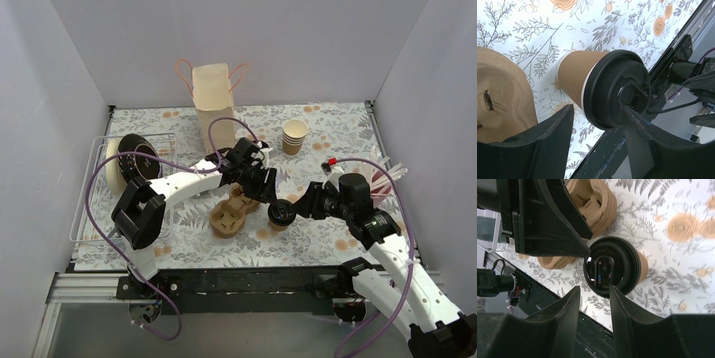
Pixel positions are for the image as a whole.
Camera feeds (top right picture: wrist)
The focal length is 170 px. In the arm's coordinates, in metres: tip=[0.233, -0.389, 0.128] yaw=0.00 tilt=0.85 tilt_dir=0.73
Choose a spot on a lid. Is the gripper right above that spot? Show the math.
Lid: pixel (614, 89)
Where the gripper would land: (591, 106)
Error right in the image ~ 0.019 m
Error up in the image ~ 0.016 m
Image right, in the arm's axes = (cos(yaw), sin(yaw)) = (cos(0.00), sin(0.00)) = (1.000, 0.000)
Image up, in the arm's axes = (-sin(yaw), cos(yaw)) = (0.000, 1.000)
Move = error right * image right + error up * image up = 0.019 * (1.000, 0.000) + 0.016 * (0.000, 1.000) = (0.019, 0.016) m
Goal = tip + move = (0.233, -0.389) + (0.019, 0.016) = (0.252, -0.373) m
Length of the move = sqrt(0.019**2 + 0.016**2) = 0.025 m
Lined up (within 0.02 m)? 0.025 >= 0.02, so no
